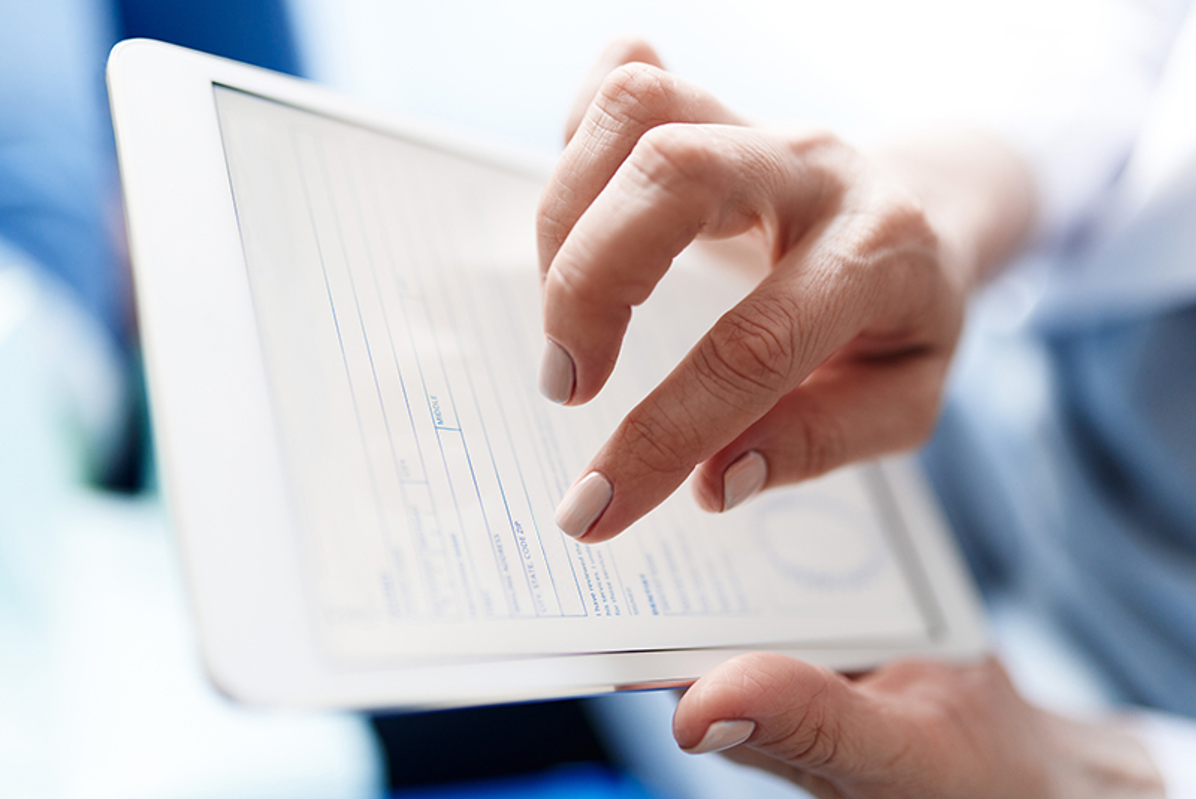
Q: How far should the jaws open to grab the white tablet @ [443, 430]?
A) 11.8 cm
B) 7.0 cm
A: A
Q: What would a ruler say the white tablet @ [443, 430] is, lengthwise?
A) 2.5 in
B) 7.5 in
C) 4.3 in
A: B
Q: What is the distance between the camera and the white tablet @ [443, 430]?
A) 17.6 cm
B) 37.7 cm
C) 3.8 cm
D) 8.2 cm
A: A
